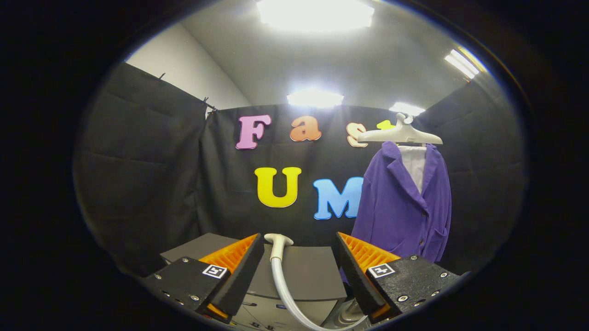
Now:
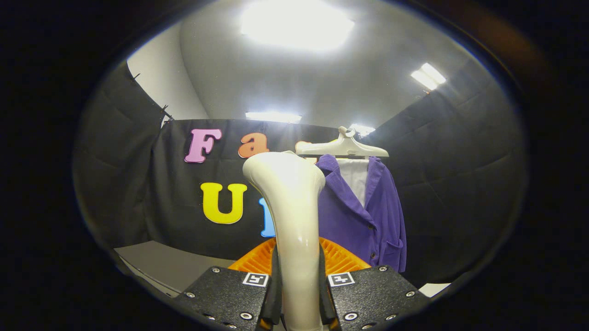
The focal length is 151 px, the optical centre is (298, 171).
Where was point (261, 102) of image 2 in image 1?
[301, 87]
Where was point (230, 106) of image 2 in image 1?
[273, 92]
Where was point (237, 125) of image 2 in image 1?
[285, 109]
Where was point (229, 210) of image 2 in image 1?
[284, 194]
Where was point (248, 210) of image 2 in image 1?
[303, 192]
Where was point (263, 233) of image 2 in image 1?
[316, 216]
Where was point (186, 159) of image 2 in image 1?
[237, 146]
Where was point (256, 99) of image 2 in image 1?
[297, 82]
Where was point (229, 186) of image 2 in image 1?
[283, 170]
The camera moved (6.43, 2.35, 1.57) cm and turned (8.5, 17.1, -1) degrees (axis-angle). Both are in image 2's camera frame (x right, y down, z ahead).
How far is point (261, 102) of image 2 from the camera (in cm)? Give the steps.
Match in image 1: (301, 87)
Lens distortion: too large to triangulate
Estimated depth ~ 232.5 cm
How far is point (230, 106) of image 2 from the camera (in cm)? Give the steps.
Match in image 1: (273, 92)
Lens distortion: too large to triangulate
Estimated depth ~ 225.4 cm
